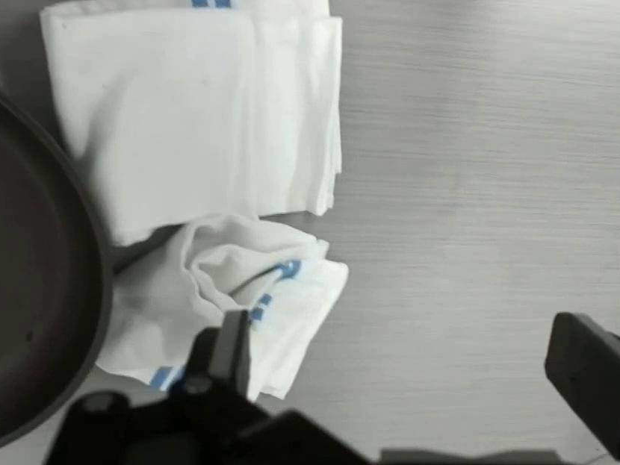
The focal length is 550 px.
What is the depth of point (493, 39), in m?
0.39
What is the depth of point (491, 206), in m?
0.45
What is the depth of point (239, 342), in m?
0.14
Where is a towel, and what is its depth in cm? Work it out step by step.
Pixel: (195, 90)
Endpoints: (60, 122), (338, 122)
Size in pixels = 338 - 60 = 278 px
Real size ≈ 18.4 cm
Distance from the camera = focal length · real size / size in pixels = 550 · 18.4 / 278 = 36.4 cm
